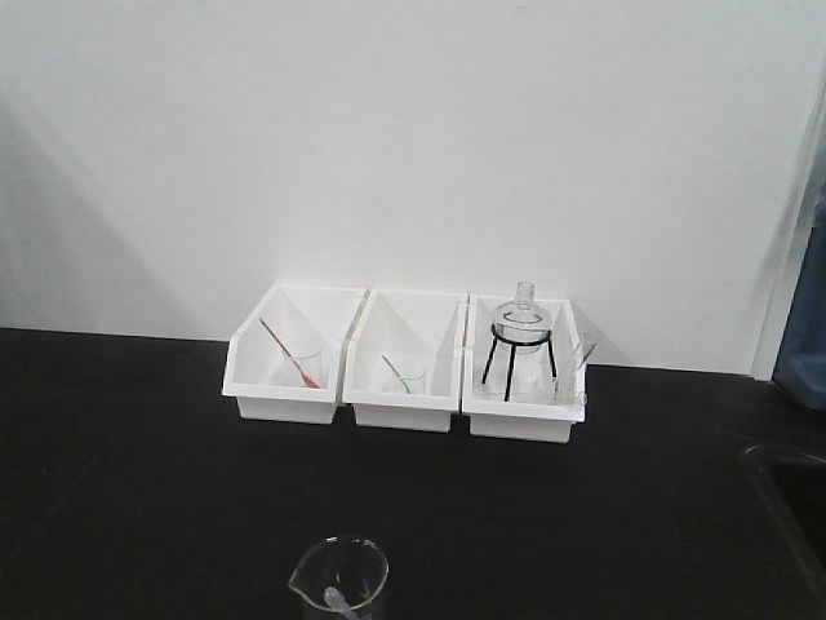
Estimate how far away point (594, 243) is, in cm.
94.4
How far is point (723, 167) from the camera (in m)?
0.883
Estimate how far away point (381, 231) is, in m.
0.980
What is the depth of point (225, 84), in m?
0.922
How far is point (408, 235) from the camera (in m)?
0.975
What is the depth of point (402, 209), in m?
0.964
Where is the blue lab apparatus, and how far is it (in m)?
(800, 368), 0.924 m
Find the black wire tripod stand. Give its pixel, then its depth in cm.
(547, 335), 97.6 cm
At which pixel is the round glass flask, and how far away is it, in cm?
(522, 328), 88.1 cm
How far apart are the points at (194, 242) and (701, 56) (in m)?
0.788
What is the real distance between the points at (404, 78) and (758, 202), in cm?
52.6
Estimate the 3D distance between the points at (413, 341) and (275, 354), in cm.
22.3
